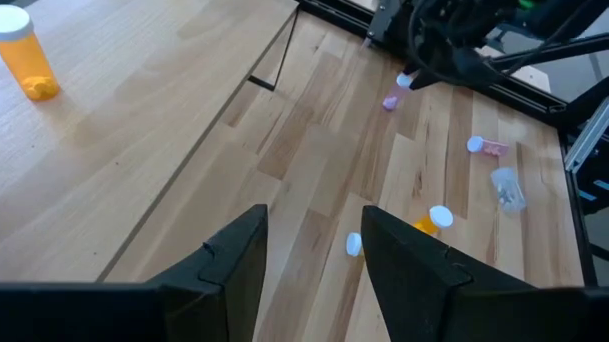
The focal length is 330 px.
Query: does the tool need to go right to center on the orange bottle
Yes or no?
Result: No
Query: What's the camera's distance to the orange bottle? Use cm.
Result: 20.6
